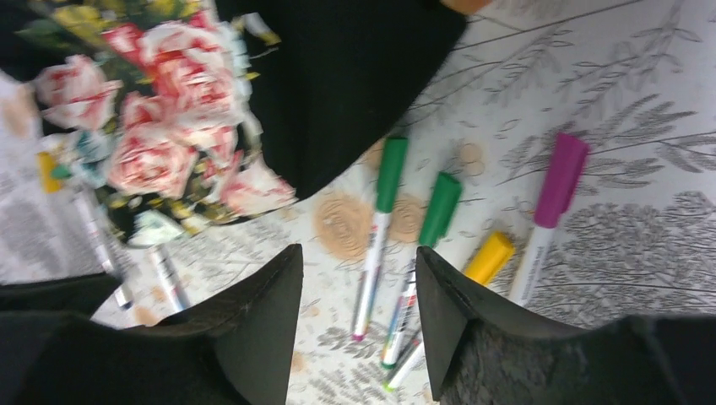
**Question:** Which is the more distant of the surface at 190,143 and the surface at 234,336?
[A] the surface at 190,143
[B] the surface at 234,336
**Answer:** [A] the surface at 190,143

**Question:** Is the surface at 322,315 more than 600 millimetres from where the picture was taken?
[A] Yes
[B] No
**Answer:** [B] No

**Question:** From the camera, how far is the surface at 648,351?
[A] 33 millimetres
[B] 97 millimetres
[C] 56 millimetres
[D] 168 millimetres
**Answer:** [A] 33 millimetres

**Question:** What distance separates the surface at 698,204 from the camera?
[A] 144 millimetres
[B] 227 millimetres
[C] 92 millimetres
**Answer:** [A] 144 millimetres

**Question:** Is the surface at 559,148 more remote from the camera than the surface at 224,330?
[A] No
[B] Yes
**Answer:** [B] Yes

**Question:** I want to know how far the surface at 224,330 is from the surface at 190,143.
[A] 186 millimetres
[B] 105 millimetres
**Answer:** [A] 186 millimetres

